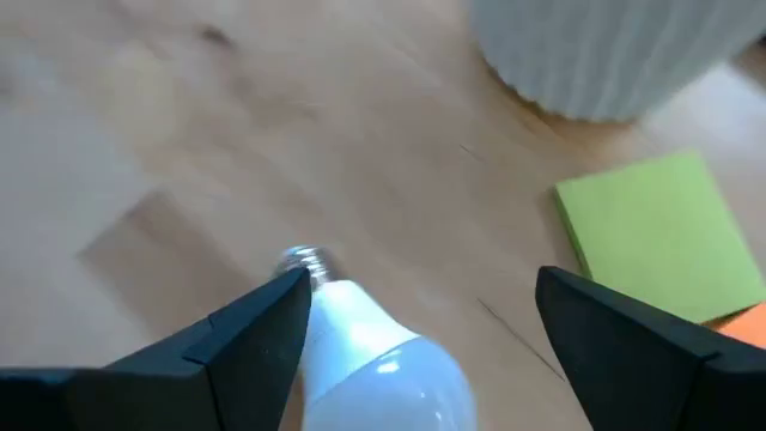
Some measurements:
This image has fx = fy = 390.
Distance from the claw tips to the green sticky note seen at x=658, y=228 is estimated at 13.9cm.
